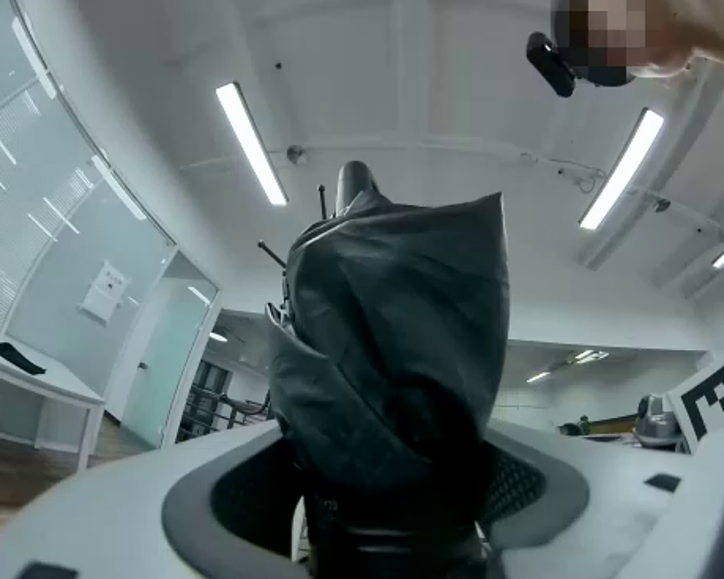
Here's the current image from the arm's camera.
[INFO] which farther the surface at column 229, row 197 vs the surface at column 172, row 231: The surface at column 229, row 197
[INFO] estimated depth of the surface at column 480, row 183: 2.68 m
[INFO] the surface at column 508, row 190 camera distance: 2.62 m
[INFO] the surface at column 587, row 251 camera range: 2.81 m
[INFO] depth to the surface at column 502, row 292: 0.07 m
